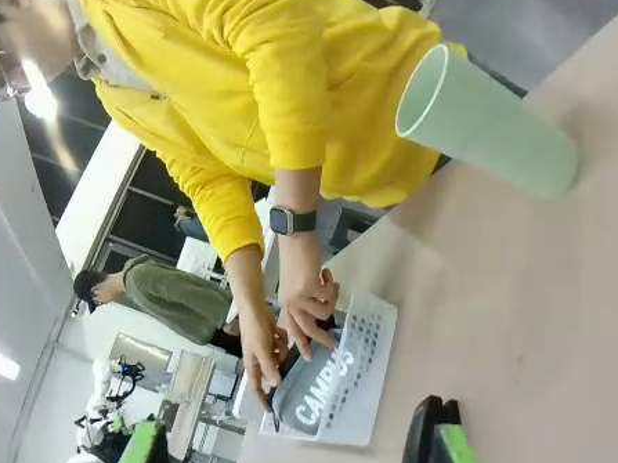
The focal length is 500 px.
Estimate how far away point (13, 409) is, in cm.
473.5
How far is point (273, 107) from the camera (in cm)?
60.2
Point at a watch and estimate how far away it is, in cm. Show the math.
Pixel: (285, 221)
Edges: (270, 220), (315, 220)
Size in the image = 315 − 270 = 45 px
Real size ≈ 6.2 cm
Distance from the camera = focal length × real size / size in the image = 500 × 6.2 / 45 = 68.9 cm
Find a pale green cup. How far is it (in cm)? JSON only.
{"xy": [456, 111], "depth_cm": 35.2}
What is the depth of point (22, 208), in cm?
373.7
